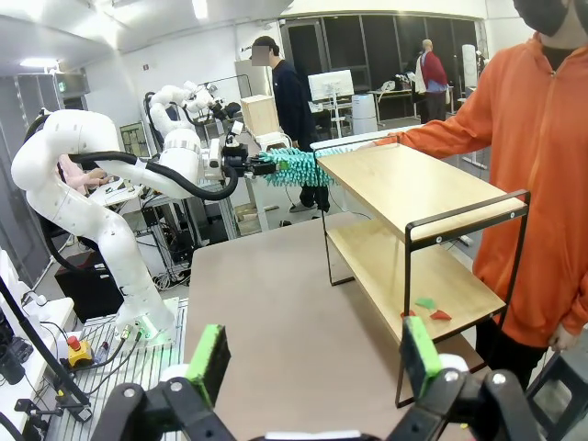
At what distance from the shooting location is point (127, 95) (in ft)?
14.64

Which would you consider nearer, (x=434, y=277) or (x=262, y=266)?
(x=434, y=277)

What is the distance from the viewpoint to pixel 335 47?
460.9 cm

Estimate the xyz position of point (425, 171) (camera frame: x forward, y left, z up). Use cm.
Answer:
(51.4, -23.2, 9.7)

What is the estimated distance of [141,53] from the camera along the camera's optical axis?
4.23m

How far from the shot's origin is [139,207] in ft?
7.65

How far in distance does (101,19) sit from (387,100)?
428.4 cm

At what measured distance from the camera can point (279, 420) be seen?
0.53m

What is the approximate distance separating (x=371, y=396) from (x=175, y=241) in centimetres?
239.2

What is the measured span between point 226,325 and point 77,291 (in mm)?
1848

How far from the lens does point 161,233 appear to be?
2.45 metres

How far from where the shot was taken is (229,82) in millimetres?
4640

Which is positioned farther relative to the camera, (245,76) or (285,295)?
(245,76)

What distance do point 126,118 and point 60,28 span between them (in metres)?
1.98

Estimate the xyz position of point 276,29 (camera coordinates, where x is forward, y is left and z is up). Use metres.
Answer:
(4.377, 0.127, 2.969)

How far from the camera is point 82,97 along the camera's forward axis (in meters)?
4.34

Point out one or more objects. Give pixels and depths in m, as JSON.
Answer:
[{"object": "shelf", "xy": [414, 193], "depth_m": 0.448}]

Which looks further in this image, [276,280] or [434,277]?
[276,280]
